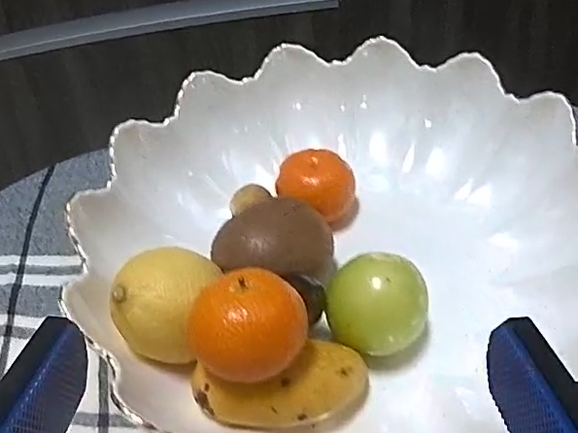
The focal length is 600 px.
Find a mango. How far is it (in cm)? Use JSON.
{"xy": [294, 391], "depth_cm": 23.1}
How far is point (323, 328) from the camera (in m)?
0.280
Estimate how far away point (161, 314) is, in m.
0.244
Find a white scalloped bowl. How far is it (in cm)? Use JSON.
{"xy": [506, 184], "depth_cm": 34.1}
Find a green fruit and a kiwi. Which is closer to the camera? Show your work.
Green fruit: pixel (377, 303), depth ≈ 25.9 cm
Kiwi: pixel (271, 239), depth ≈ 28.5 cm
Depths: 25.9 < 28.5
Answer: green fruit
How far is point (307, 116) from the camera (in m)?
0.388
